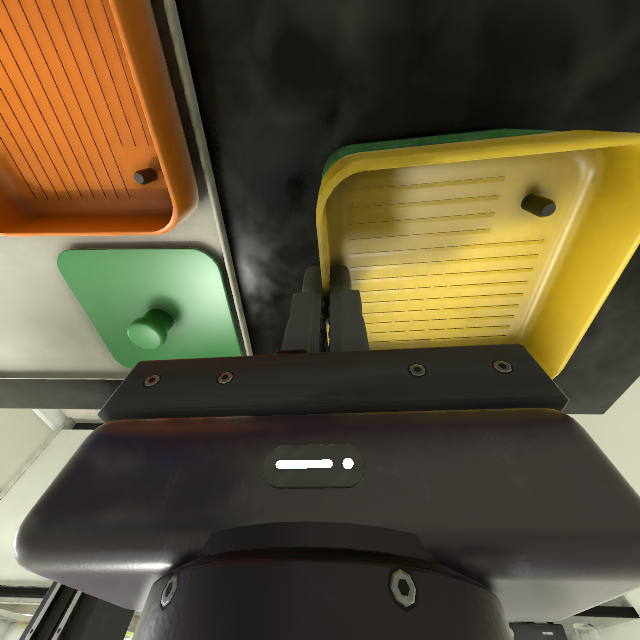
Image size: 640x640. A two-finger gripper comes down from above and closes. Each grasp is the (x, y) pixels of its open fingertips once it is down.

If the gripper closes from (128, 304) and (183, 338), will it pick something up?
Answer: Yes

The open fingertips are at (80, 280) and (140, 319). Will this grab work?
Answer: No

